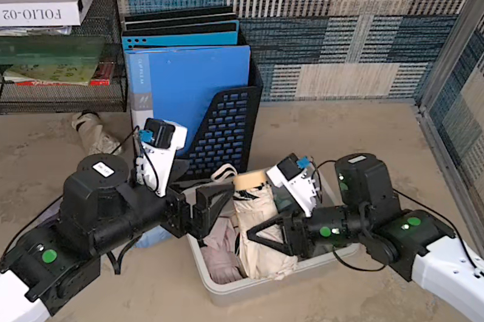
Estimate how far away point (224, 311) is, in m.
0.883
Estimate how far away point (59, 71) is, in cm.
102.7
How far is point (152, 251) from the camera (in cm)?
96.1
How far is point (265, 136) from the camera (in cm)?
119.1
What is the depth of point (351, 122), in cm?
121.2
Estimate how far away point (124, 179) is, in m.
0.493
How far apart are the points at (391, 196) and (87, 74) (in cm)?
67.9
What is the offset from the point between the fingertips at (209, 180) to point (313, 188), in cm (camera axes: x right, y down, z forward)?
15.8, 1.5, 3.0
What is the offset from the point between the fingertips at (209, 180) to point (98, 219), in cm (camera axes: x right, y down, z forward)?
-13.0, 3.3, -15.6
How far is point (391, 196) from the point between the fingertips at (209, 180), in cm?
24.7
